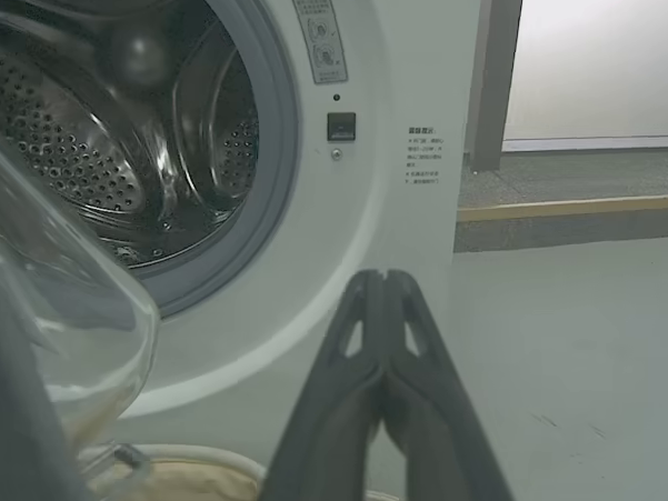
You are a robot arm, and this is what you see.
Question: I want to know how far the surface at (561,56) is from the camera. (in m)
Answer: 1.412

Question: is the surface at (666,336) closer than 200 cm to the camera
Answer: Yes.

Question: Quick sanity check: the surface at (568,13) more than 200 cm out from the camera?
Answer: No.

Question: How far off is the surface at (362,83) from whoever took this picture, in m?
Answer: 0.396

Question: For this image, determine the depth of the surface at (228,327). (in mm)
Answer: 481

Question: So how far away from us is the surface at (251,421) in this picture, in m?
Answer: 0.510

